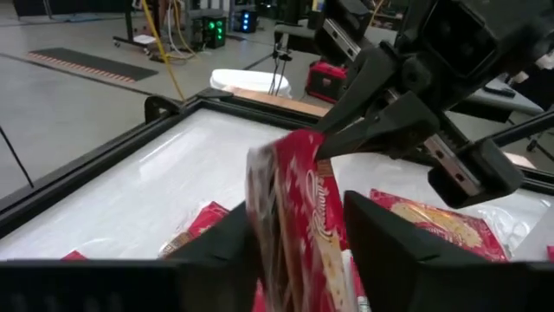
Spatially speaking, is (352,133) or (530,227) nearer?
(352,133)

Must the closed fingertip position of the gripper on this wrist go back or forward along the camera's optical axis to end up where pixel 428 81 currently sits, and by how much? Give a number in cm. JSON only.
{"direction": "forward", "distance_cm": 7.0}

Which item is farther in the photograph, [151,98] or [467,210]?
[151,98]

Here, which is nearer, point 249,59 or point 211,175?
point 211,175

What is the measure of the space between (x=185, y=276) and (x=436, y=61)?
19.7 centimetres

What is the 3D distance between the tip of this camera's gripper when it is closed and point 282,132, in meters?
0.449

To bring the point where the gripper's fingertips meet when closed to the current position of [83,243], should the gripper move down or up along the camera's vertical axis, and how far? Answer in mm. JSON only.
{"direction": "down", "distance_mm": 65}

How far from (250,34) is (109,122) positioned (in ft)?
13.565

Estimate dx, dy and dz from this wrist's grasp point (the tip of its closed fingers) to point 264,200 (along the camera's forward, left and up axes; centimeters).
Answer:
(-1.5, 1.5, 0.5)

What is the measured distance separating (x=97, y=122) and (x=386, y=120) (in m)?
2.527

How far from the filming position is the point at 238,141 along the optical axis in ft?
1.631

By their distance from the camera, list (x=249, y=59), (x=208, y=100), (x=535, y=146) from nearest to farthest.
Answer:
(x=208, y=100) < (x=535, y=146) < (x=249, y=59)

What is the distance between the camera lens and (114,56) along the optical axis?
358.1 centimetres

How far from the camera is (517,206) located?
0.449 metres

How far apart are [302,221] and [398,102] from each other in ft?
0.402

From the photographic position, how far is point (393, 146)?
0.208 metres

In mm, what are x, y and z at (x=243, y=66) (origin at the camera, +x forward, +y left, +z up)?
(4136, 525, 1368)

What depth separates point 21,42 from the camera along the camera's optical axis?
11.662 ft

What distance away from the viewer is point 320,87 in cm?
318.9

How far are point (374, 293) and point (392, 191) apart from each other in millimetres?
386

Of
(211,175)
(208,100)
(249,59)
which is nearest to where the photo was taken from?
(211,175)

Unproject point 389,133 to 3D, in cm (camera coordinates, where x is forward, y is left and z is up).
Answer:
(18.3, -7.2, 1.6)

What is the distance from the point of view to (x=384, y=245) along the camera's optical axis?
7.2 cm

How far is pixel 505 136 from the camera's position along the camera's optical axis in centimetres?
47.2

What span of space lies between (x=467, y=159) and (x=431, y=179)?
0.124 feet

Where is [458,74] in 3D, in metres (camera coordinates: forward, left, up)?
(0.173, -0.112, 0.053)

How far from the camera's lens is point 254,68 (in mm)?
4105
